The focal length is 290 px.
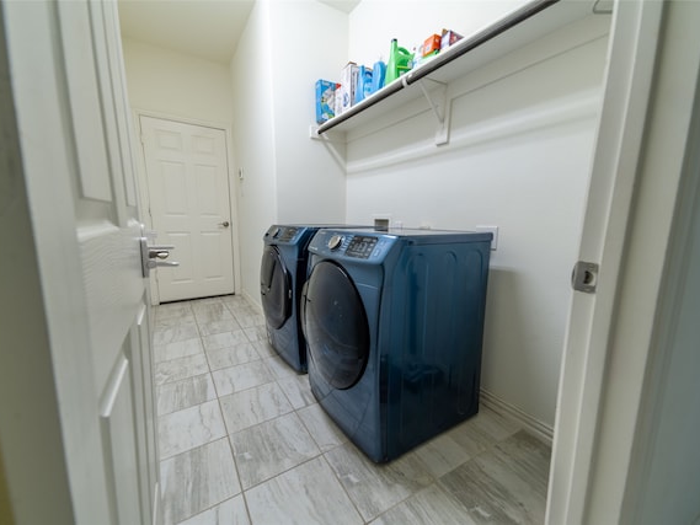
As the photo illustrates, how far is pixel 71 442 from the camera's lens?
0.81ft

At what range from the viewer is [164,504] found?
3.40ft

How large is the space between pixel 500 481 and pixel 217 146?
3.81 metres

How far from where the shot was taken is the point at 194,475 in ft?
3.81

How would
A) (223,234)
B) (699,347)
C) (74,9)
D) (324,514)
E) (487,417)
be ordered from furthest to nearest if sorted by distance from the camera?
(223,234) > (487,417) > (324,514) > (699,347) > (74,9)

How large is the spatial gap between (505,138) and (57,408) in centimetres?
168

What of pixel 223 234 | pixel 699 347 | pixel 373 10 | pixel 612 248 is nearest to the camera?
pixel 612 248

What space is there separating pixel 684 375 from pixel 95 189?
1046 mm

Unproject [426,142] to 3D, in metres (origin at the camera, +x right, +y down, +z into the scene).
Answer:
(0.47, -0.74, 1.78)

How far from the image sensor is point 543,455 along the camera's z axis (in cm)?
125

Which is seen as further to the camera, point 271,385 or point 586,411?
point 271,385

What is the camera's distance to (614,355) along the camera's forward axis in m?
0.48

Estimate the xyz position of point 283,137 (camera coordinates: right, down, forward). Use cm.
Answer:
(-52, -98, 224)

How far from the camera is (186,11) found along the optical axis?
2394mm

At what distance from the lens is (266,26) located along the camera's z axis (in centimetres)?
212

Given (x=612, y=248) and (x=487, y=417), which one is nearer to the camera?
(x=612, y=248)

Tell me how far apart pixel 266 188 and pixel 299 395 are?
1.68 m

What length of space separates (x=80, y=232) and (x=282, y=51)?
239 centimetres

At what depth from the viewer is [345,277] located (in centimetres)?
118

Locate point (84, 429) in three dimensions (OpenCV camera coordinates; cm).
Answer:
(-26, 16, 28)

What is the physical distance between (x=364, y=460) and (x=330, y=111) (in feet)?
7.54

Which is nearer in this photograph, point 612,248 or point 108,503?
point 108,503

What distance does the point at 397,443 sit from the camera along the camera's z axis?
1.22 meters
